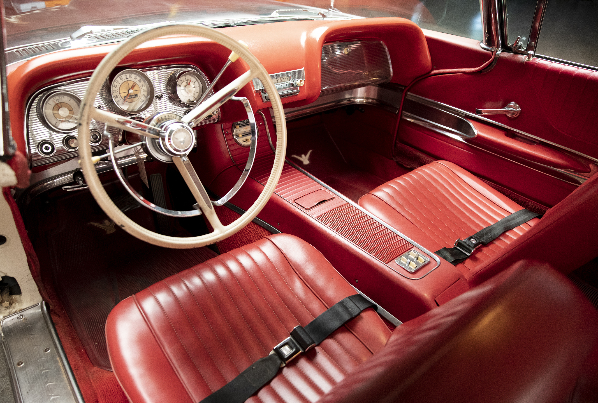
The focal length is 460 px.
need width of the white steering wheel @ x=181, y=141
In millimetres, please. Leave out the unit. 406
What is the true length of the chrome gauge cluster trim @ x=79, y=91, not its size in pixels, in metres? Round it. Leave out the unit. 0.40
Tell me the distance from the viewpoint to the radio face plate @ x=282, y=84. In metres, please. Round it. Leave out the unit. 1.26
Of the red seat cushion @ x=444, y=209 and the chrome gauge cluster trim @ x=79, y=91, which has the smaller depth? chrome gauge cluster trim
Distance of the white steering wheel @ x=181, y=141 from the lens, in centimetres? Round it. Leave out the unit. 85
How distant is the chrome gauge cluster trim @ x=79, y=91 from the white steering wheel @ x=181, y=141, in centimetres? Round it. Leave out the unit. 29
